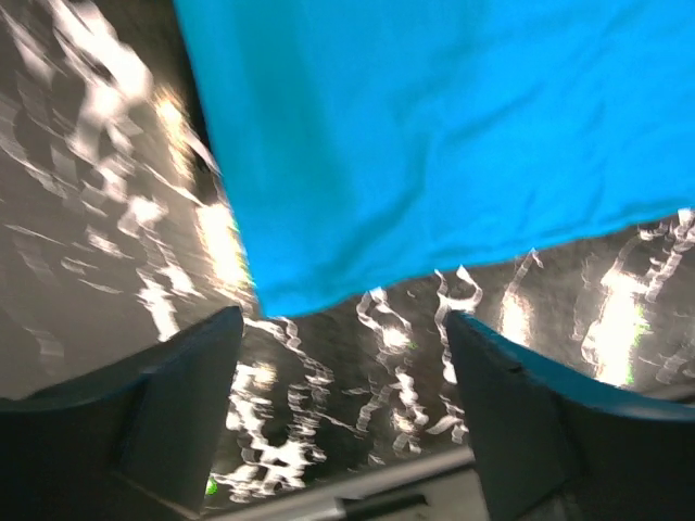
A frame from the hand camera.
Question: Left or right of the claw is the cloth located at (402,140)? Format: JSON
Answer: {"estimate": "right"}

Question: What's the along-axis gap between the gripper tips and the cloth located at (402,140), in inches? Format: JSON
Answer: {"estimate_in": 3.7}

